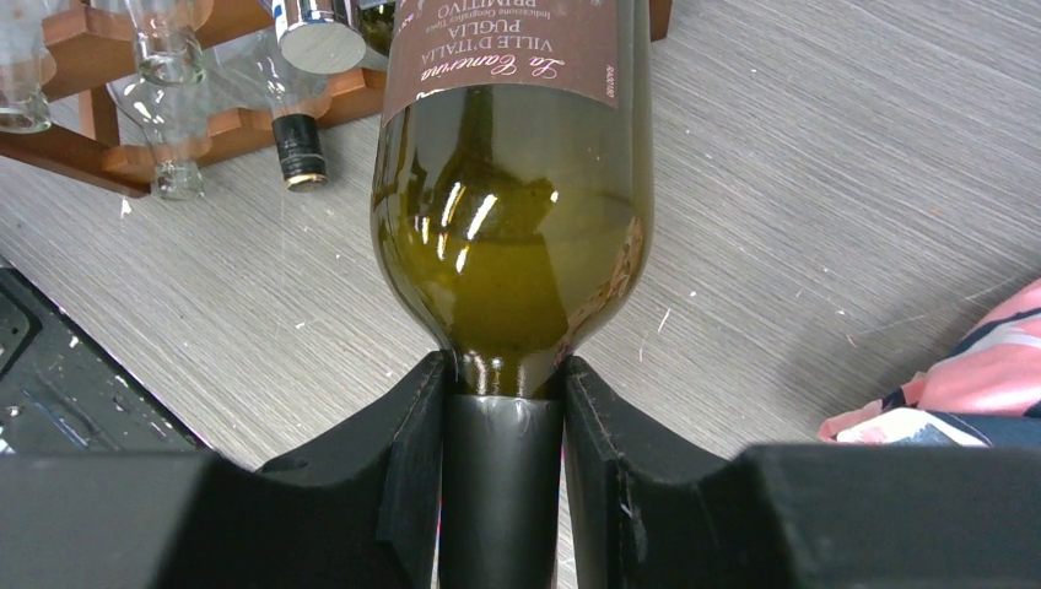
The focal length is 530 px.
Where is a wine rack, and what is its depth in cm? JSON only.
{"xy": [89, 33], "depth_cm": 26.2}
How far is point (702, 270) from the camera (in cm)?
33.8
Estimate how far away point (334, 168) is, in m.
0.40
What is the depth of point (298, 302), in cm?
39.0
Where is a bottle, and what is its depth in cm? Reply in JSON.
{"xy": [514, 178], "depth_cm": 11.1}
